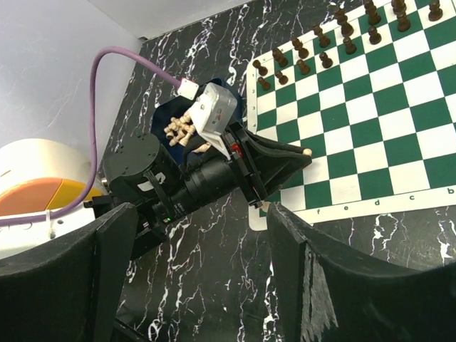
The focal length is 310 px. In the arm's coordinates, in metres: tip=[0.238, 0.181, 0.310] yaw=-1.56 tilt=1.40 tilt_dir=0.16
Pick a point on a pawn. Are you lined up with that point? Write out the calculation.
Pawn: at (375, 35)
Going straight down, the gripper lands at: (368, 278)
Error right in the image ≈ 0.088 m
Error up in the image ≈ 0.325 m
Image right, in the arm's axes = (cos(yaw), sin(yaw)) = (cos(-1.56), sin(-1.56)) = (0.011, -1.000)
Image up, in the arm's axes = (-sin(yaw), cos(yaw)) = (1.000, 0.011)
Move = error right * image right + error up * image up = 0.088 * (0.011, -1.000) + 0.325 * (1.000, 0.011) = (0.326, -0.084) m
Goal = tip + move = (0.238, 0.181) + (0.326, -0.084) = (0.564, 0.097) m
Distance to move = sqrt(0.326^2 + (-0.084)^2) = 0.337 m
Lined up (within 0.02 m)? 0.337 >= 0.02, so no
